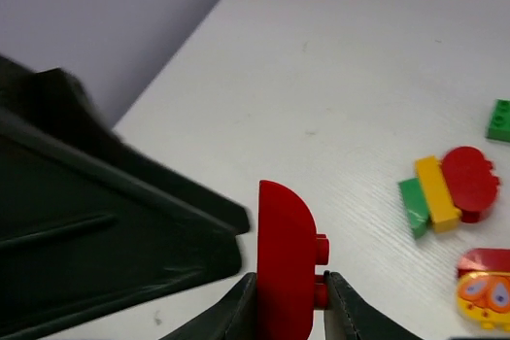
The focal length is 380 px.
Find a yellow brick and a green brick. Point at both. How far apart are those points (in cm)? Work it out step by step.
Yellow brick: pixel (444, 214), depth ≈ 32.2 cm
Green brick: pixel (509, 121), depth ≈ 34.0 cm
Offset across the image ≈ 10.7 cm
Depth offset = 34.0 - 32.2 = 1.8 cm
Total distance = √(offset across the image² + depth offset²) = √(10.7² + 1.8²) = 10.9 cm
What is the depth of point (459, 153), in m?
0.33
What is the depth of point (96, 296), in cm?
10.0
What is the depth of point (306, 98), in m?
0.45
